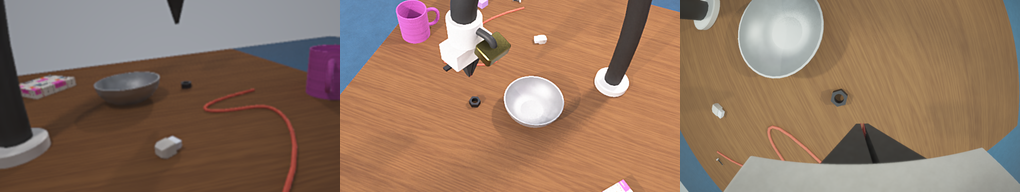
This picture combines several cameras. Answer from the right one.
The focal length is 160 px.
Camera-to-nut at (836, 101) range?

10.4 inches

Report the depth value at the bowl at (780, 35).

9.4 inches

How far into the scene is the bolt at (718, 160), counting from the camera?

12.7 inches

How far off is the plug at (718, 110) from whoever took this picture?

10.6 inches

I'm checking: the point at (934, 18) further than 20 inches from the camera? Answer yes or no.

no

Need depth of the point at (1019, 127) from the camera.

43.2 inches

What's farther from the viewpoint: the point at (735, 73) or the point at (732, 147)?

the point at (732, 147)

Work out how far the point at (942, 78) is from the camera's viewpoint.

10.2 inches

